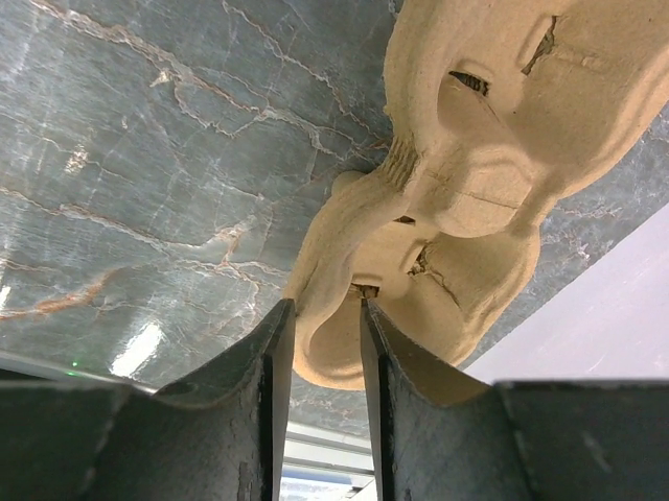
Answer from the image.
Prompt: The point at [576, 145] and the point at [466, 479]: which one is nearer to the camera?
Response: point at [466, 479]

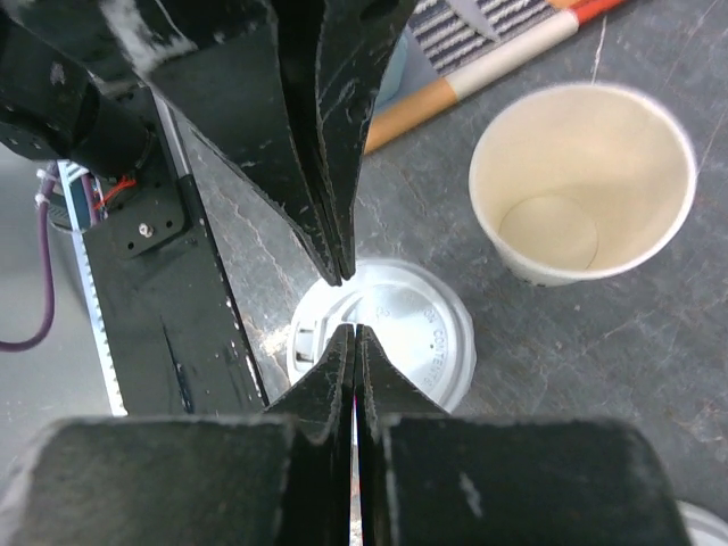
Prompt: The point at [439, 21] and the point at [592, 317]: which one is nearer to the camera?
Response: point at [592, 317]

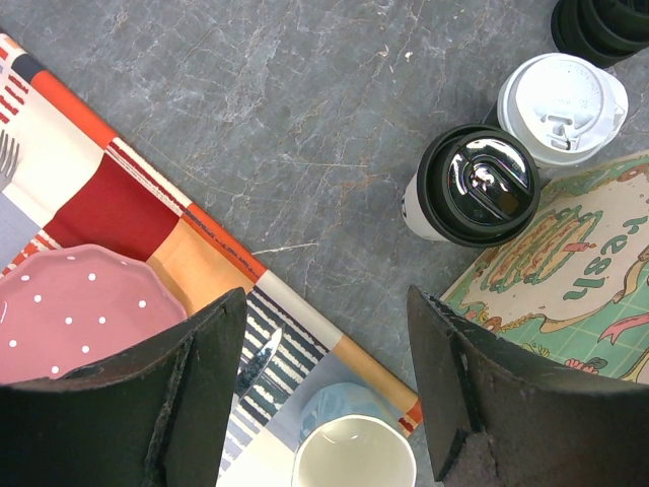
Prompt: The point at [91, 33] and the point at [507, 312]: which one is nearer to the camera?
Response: point at [507, 312]

